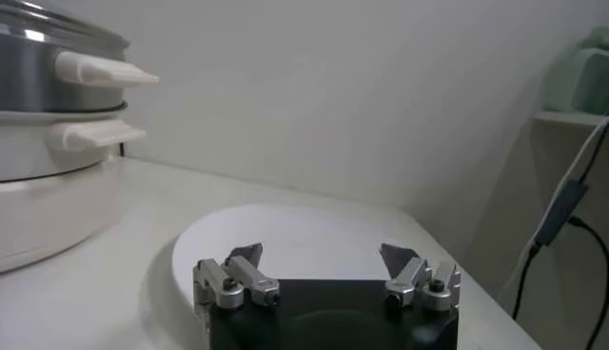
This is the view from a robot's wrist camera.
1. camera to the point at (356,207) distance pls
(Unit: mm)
661 millimeters
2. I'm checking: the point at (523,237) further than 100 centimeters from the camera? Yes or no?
No
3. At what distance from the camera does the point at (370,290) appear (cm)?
15.8 centimeters
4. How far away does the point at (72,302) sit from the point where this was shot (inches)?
10.4 inches
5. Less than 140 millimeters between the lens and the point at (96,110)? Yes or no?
No
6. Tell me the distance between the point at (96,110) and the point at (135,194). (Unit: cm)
21.3 centimeters
